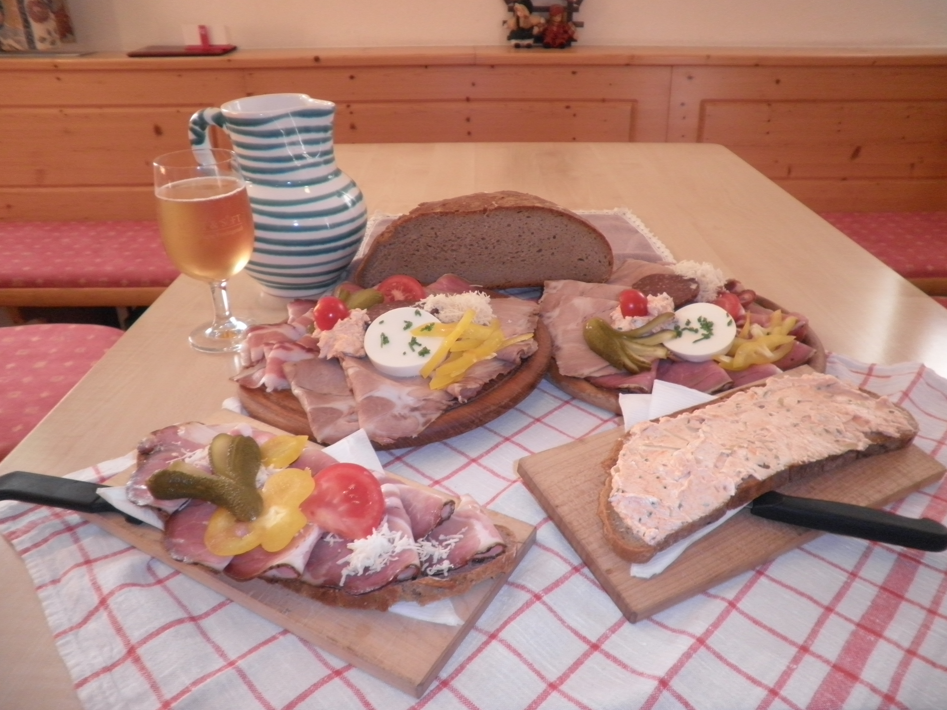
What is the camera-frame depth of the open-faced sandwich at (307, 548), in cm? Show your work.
Edge pixels: (137, 445), (508, 563)
Physical span parallel to the image plane ≈ 24.4 cm
Span in pixels = sqrt((508 - 137)^2 + (563 - 445)^2) = 389 px
Focal length ≈ 710 px
Depth = focal length * physical span / span in pixels = 710 * 24.4 / 389 = 44.5 cm
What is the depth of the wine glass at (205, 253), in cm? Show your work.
Edge pixels: (195, 149), (225, 351)
Physical span parallel to the image plane ≈ 19.0 cm
Span in pixels = sqrt((225 - 195)^2 + (351 - 149)^2) = 204 px
Depth = focal length * physical span / span in pixels = 710 * 19.0 / 204 = 66.1 cm
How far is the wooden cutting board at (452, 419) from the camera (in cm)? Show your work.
Edge pixels: (250, 415), (551, 349)
Physical span parallel to the image plane ≈ 29.0 cm
Span in pixels = sqrt((551 - 250)^2 + (415 - 349)^2) = 308 px
Depth = focal length * physical span / span in pixels = 710 * 29.0 / 308 = 66.9 cm
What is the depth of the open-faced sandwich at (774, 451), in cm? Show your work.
Edge pixels: (611, 545), (908, 414)
Physical span parallel to the image plane ≈ 22.5 cm
Span in pixels = sqrt((908 - 611)^2 + (545 - 414)^2) = 325 px
Depth = focal length * physical span / span in pixels = 710 * 22.5 / 325 = 49.2 cm
